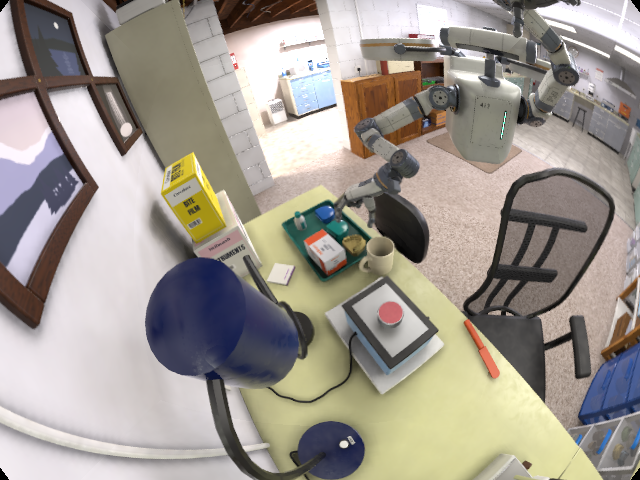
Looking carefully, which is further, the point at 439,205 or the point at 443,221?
the point at 439,205

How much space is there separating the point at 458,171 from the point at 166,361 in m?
2.76

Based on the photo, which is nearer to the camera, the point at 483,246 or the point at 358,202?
the point at 358,202

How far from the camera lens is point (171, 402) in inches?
10.35

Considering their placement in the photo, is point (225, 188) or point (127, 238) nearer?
point (127, 238)

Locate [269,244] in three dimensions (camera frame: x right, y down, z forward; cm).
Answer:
(-19.2, 1.7, 88.6)

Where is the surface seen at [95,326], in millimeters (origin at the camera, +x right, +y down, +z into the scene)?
(-302, 116, 201)

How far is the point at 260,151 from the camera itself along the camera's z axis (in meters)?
2.28

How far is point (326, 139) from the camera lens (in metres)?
3.23

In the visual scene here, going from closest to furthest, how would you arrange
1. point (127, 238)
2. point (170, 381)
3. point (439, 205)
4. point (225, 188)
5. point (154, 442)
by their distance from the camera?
1. point (154, 442)
2. point (170, 381)
3. point (127, 238)
4. point (225, 188)
5. point (439, 205)

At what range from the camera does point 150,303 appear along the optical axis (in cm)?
16.3

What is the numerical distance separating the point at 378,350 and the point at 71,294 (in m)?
0.53

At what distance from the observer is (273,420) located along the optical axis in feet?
1.53

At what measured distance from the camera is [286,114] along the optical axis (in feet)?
14.48

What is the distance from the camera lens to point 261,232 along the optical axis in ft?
3.09

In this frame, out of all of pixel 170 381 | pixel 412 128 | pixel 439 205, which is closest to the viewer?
pixel 170 381

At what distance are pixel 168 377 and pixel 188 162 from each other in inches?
22.63

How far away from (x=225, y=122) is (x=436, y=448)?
2512 mm

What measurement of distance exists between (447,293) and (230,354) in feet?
5.07

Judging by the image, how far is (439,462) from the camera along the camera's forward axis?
0.32 metres

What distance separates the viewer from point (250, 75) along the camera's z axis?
3553mm

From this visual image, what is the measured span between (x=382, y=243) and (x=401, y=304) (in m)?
0.25

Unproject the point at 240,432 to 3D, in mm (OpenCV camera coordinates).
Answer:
(-176, 425, 380)
